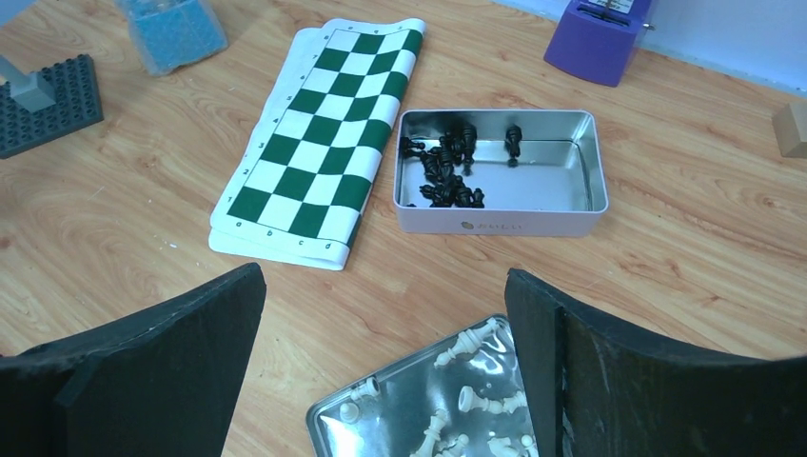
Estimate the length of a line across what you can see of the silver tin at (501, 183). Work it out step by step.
Real size ~ 13.0 cm
Endpoints: (501, 109), (501, 234)
Size in the image = 234 - 109 = 125 px
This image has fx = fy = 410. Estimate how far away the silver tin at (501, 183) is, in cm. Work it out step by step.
Depth = focal length * real size / size in the image = 410 * 13.0 / 125 = 42.6 cm
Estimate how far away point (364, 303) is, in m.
0.38
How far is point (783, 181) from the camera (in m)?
0.40
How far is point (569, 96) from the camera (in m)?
0.47
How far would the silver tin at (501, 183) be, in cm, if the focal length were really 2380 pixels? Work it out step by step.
Depth = focal length * real size / size in the image = 2380 * 13.0 / 125 = 247.5 cm
